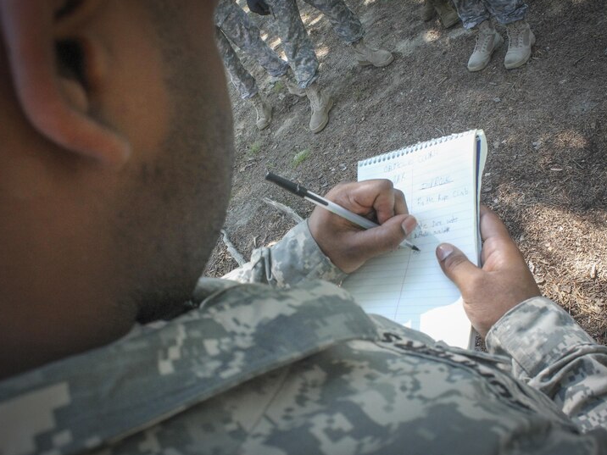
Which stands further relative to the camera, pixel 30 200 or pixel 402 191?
pixel 402 191

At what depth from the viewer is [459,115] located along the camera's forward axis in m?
2.29

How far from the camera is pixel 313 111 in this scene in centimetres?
312

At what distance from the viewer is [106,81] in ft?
1.53

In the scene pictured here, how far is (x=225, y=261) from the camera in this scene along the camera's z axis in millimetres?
2625

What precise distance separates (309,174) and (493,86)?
118 centimetres

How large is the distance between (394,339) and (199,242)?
39cm

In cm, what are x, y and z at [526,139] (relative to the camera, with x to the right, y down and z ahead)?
(105, -41, 195)

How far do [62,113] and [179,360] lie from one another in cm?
32

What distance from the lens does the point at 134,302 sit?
0.56 metres

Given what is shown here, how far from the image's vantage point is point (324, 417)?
54cm

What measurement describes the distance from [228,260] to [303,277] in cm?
142

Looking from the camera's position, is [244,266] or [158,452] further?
[244,266]

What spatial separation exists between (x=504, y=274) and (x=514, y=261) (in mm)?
49

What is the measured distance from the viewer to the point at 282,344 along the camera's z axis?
0.60 meters

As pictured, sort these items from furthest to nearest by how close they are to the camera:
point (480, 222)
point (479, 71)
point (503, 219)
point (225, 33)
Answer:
point (225, 33), point (479, 71), point (503, 219), point (480, 222)

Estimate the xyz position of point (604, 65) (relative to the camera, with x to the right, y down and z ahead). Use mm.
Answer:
(1450, -781, 1989)

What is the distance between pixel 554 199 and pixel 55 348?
182 centimetres

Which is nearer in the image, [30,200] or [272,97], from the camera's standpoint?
[30,200]

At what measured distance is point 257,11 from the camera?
2993 millimetres

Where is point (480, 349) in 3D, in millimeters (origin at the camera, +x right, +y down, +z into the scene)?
(674, 465, 1590)

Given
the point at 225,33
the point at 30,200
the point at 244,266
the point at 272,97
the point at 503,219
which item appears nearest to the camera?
the point at 30,200

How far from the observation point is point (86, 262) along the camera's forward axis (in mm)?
503
